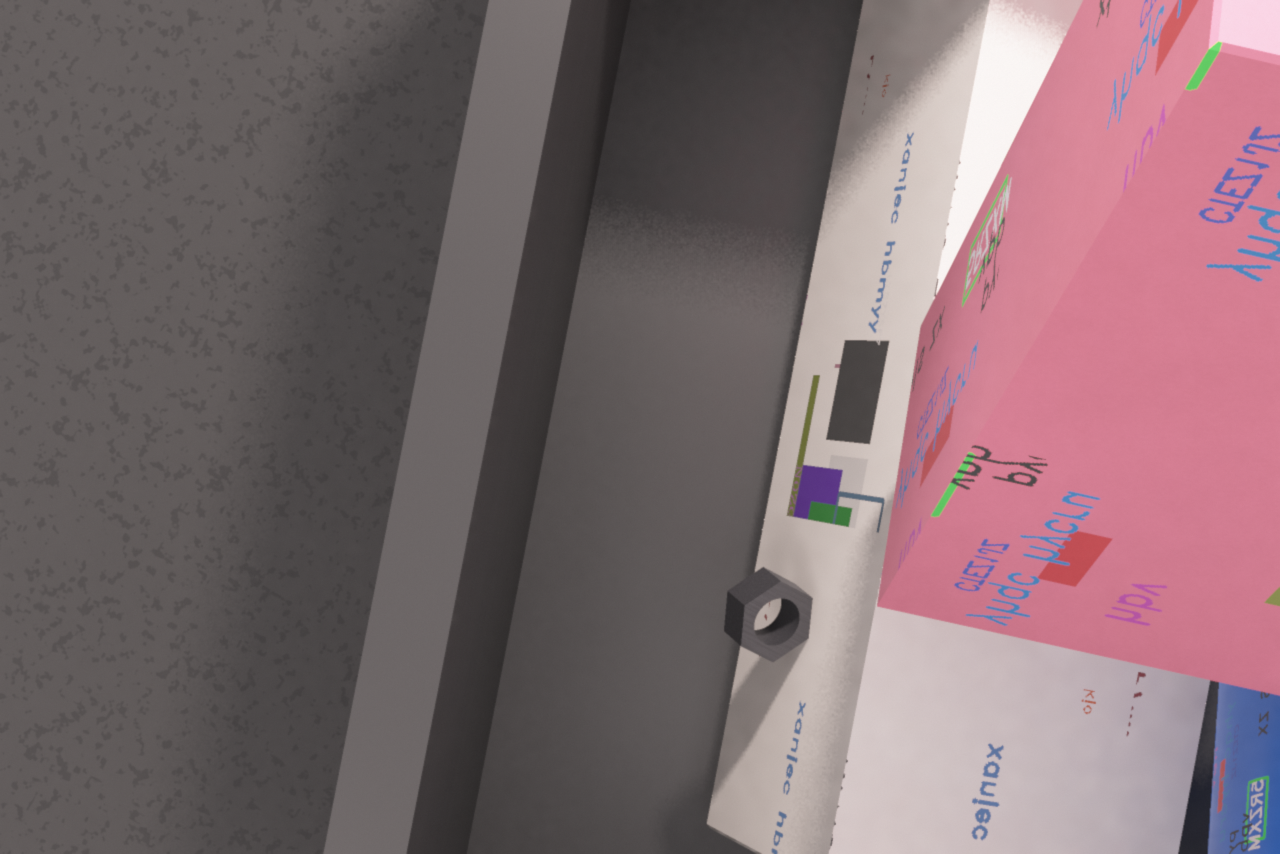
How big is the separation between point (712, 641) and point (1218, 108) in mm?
321

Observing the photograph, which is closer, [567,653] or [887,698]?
[887,698]

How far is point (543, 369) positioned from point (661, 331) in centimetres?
6.3

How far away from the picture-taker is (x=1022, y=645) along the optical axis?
0.532 meters

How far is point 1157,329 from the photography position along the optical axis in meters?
0.358

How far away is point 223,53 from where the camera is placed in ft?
2.044

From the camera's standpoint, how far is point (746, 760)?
0.571 meters

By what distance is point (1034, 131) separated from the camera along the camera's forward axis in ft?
1.337

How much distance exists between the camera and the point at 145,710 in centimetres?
61.9

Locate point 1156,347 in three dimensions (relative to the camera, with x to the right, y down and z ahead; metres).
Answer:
(0.072, -0.011, 0.362)

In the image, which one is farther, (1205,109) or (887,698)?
(887,698)

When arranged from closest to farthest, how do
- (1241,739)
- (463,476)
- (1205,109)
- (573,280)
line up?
(1205,109)
(463,476)
(1241,739)
(573,280)

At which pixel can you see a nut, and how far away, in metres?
(783, 626), 0.553 metres

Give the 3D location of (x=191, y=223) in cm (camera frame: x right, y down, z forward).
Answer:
(-10.7, -4.8, 62.2)

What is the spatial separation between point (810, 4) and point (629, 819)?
0.645 ft

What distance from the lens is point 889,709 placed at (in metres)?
0.523

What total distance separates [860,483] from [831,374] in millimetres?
35

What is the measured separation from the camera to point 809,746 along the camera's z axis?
21.24 inches
